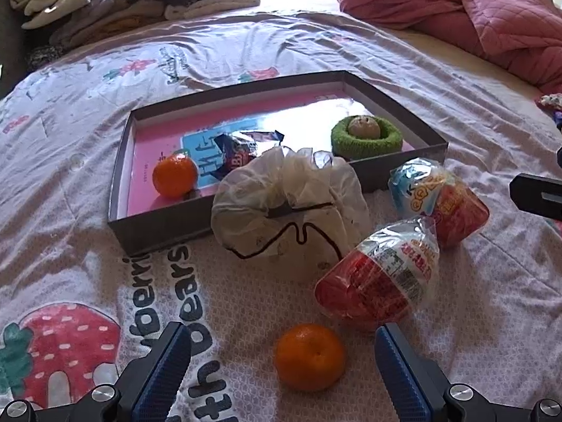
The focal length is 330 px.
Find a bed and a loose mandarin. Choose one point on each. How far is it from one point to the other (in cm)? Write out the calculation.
Bed: at (28, 250), depth ≈ 23.8 cm
Loose mandarin: at (310, 356), depth ≈ 16.0 cm
Gap in the image plane ≈ 26.3 cm
Depth gap = 23.8 - 16.0 = 7.8 cm
Straight-line distance = √(gap in the image plane² + depth gap²) = √(26.3² + 7.8²) = 27.4 cm
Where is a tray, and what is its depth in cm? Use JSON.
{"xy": [123, 176], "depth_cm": 28.2}
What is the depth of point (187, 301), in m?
0.201
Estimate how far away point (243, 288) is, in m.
0.209
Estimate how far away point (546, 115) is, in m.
0.423
